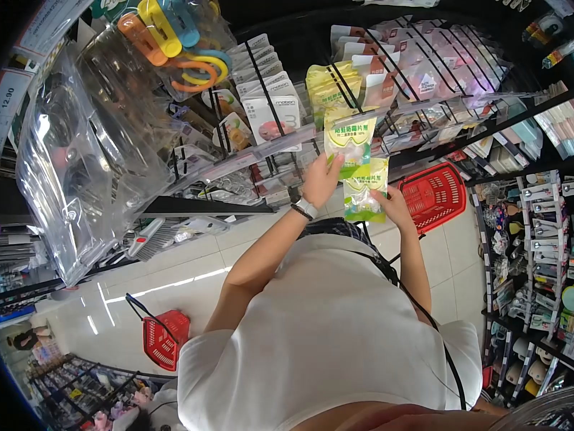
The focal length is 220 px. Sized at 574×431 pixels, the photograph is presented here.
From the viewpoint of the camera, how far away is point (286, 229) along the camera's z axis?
411mm

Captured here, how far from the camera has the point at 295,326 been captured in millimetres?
219

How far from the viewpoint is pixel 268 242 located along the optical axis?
403mm

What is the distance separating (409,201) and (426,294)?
3.883 ft

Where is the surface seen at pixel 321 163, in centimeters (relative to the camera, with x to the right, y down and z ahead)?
(6.3, -9.8, 40.5)

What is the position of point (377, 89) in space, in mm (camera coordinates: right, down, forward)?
(185, -267, 383)

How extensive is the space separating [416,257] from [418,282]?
5.8 cm

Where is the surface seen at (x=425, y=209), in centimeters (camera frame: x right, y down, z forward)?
(99.7, -4.2, 136.9)

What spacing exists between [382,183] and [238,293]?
395 mm

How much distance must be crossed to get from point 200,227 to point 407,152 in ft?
4.225

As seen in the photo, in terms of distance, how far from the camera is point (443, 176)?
1.184 metres

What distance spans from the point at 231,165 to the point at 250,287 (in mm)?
209

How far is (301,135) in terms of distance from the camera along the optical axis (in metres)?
0.332

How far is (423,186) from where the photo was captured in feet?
4.622

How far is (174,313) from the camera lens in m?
1.608

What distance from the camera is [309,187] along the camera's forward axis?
0.414m

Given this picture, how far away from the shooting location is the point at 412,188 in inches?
55.50

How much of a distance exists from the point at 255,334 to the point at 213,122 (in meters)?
0.482
